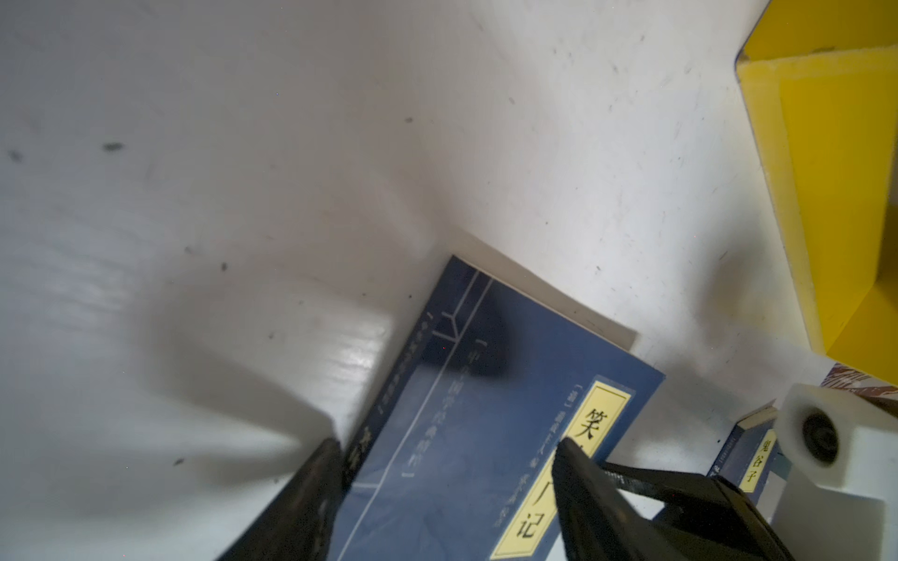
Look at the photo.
Which way should the camera turn, right or left, for the yellow label at (x=603, y=404) to still be visible after whatever is at the centre of the current view has left the frame?
(1) right
(2) left
Answer: (1) right
Which half of the frame is the worse place to drop a tool that must not touch the yellow label at (x=603, y=404), left or right?
(1) left
(2) right
Answer: (2) right
